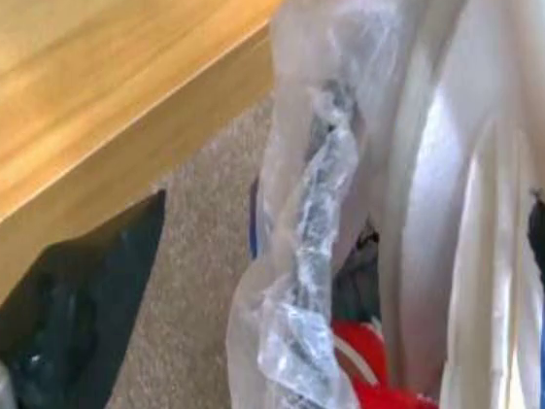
**Question:** Which of the point at column 40, row 101 and the point at column 94, row 206 is the camera farther from?
**Answer:** It would be the point at column 94, row 206.

**Question:** Of the point at column 175, row 288 and the point at column 49, row 156, which lies nearer to the camera?
**Answer:** The point at column 49, row 156.

**Question:** How far into the scene is the point at column 206, row 56, counting from the camera?
**Answer:** The depth is 32.8 cm.

